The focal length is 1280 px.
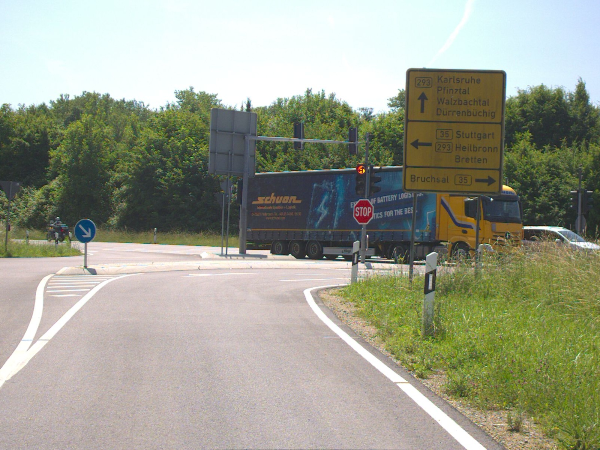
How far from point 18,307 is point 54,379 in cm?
782

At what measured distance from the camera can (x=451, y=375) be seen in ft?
39.8

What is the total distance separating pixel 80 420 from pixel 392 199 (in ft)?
153

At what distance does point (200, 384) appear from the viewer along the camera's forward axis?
35.3 feet

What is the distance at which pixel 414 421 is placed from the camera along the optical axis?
9071mm

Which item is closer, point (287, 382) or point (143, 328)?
point (287, 382)

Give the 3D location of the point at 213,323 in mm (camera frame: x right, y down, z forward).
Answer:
(-1119, 1271, 16656)

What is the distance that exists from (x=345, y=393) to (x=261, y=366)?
1.86 metres

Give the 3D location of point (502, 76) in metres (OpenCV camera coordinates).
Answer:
(4.07, -2.97, 25.82)

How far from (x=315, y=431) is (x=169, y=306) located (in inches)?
423

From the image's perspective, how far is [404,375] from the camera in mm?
11628

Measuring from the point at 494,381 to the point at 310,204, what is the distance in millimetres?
48563

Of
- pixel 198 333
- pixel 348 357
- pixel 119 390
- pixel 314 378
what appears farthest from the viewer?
pixel 198 333

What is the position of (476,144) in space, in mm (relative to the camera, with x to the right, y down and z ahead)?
(3548, -1614, 25825)

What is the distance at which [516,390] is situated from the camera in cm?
1056

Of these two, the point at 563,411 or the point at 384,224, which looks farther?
the point at 384,224

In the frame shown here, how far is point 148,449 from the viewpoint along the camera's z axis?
26.1 feet

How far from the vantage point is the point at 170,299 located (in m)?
21.1

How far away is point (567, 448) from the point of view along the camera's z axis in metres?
8.49

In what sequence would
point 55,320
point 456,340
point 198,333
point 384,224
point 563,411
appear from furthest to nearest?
1. point 384,224
2. point 55,320
3. point 198,333
4. point 456,340
5. point 563,411

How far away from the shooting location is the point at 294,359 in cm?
1280

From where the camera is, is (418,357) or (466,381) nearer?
(466,381)

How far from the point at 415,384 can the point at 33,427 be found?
3688 millimetres
